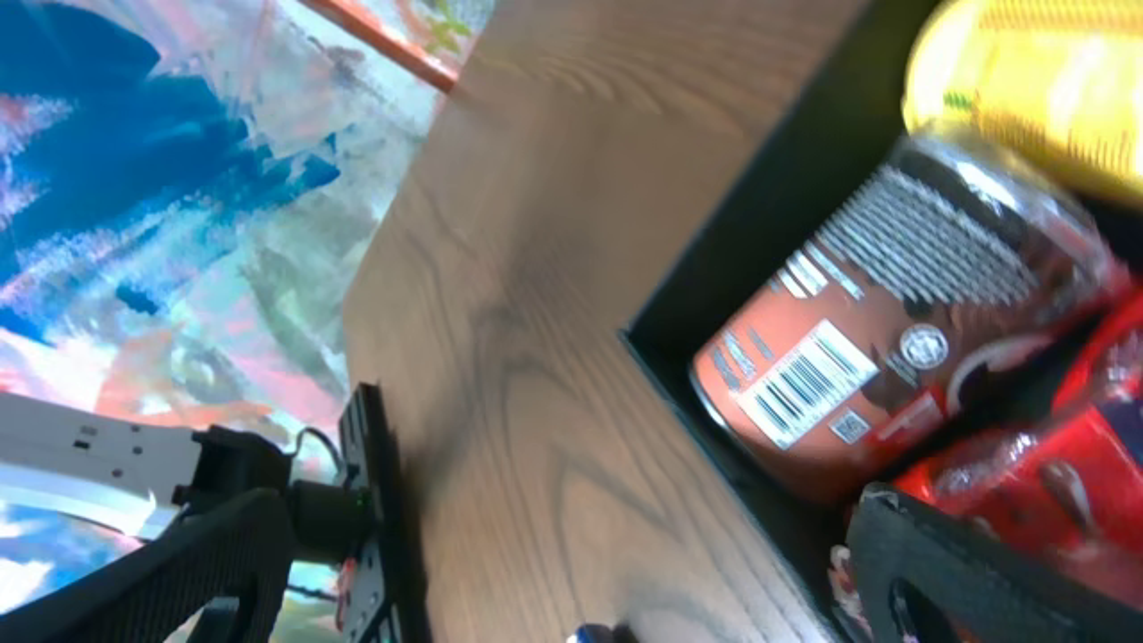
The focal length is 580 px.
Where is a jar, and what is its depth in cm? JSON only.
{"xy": [858, 342], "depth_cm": 16.0}
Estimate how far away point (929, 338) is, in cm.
15.2
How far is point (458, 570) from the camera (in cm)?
40.2
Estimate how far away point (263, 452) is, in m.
0.448
